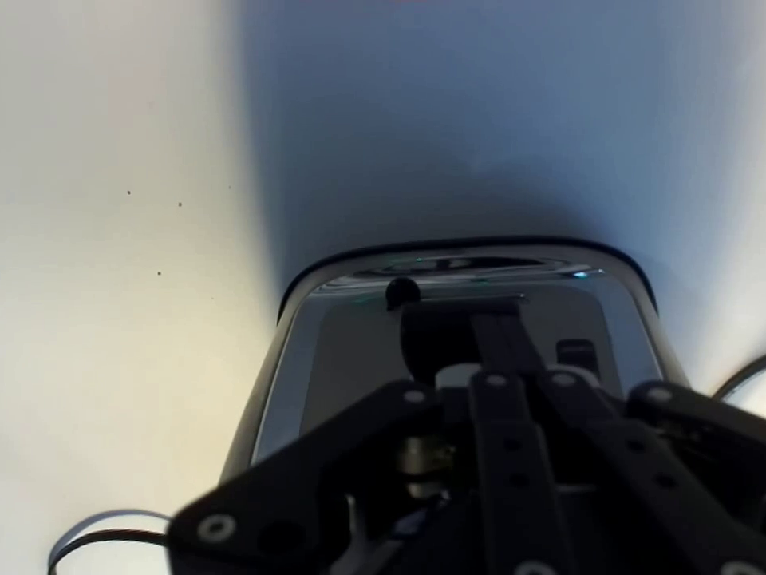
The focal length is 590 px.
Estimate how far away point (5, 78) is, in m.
0.26
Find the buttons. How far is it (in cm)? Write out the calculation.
Position in the image: (577, 352)
Edges: (556, 345), (598, 361)
Size in the image = sqrt((598 - 556)^2 + (361 - 345)^2) = 45 px
True size ≈ 1.3 cm
Distance = focal length * true size / size in the image = 590 * 1.3 / 45 = 17.0 cm
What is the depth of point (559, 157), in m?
0.25
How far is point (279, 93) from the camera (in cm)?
25.1
